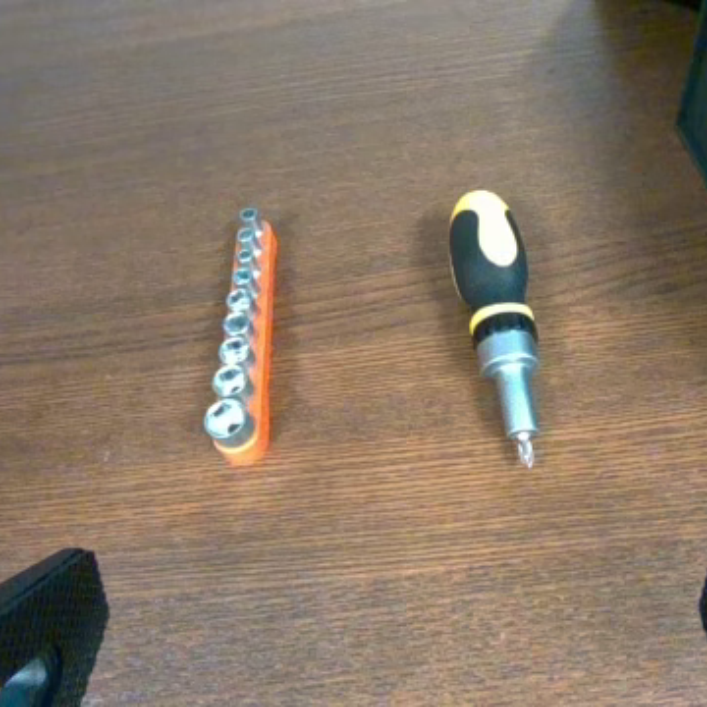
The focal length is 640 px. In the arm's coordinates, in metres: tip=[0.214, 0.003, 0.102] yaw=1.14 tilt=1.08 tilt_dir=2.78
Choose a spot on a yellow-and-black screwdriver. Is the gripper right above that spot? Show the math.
Yellow-and-black screwdriver: at (488, 246)
Spot straight below the gripper: (452, 692)
Error right in the picture ≈ 0.021 m
Error up in the picture ≈ 0.151 m
Picture right, in the arm's axes = (cos(yaw), sin(yaw)) = (cos(1.14), sin(1.14)) = (0.418, 0.909)
Picture up, in the arm's axes = (-sin(yaw), cos(yaw)) = (-0.909, 0.418)
Move = error right · picture right + error up · picture up = 0.021 · (0.418, 0.909) + 0.151 · (-0.909, 0.418) = (-0.128, 0.082) m
Target = tip + move = (0.214, 0.003) + (-0.128, 0.082) = (0.086, 0.085) m
Distance to move = √((-0.128)² + 0.082²) = 0.152 m
Lined up (within 0.02 m)? 0.152 ≥ 0.02, so no
